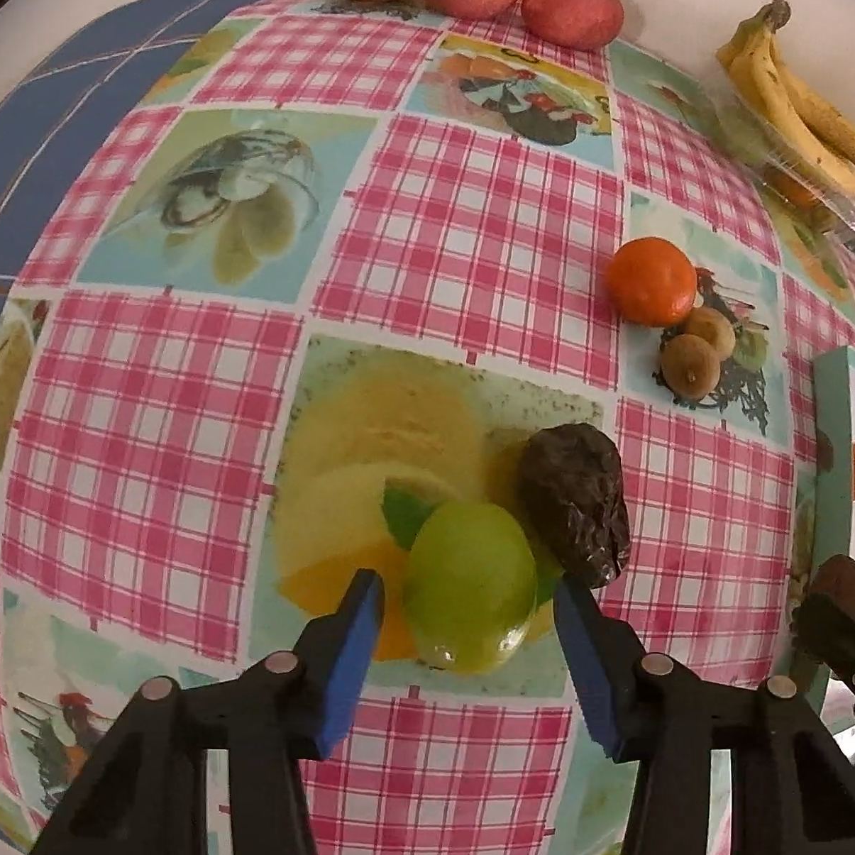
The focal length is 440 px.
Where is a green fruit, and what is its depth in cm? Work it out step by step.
Pixel: (471, 568)
Opposite edges: (406, 577), (535, 596)
Size in pixels = sqrt((535 - 406)^2 + (596 - 577)^2) = 130 px
Actual size: about 3.6 cm
Distance from the camera = focal length * actual size / size in pixels = 440 * 3.6 / 130 = 12.2 cm
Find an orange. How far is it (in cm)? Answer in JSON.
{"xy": [653, 280], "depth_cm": 14.7}
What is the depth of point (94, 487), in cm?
11.5
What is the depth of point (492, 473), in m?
0.150
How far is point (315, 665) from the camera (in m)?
0.076
